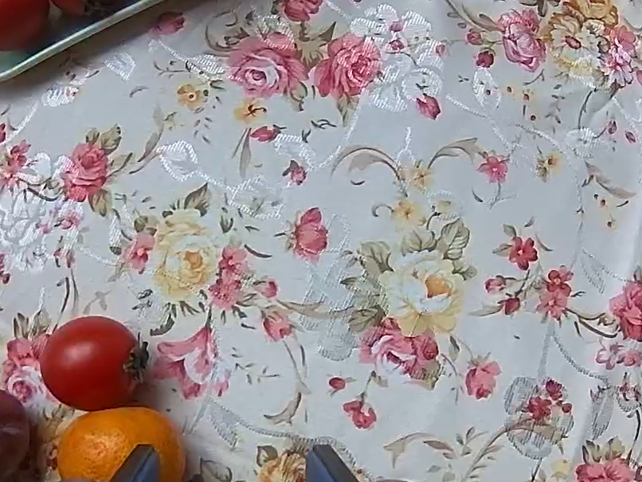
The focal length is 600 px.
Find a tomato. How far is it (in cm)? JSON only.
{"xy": [91, 361], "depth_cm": 18.5}
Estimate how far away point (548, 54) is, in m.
0.19
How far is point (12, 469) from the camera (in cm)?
20.1
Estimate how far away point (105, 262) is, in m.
0.21
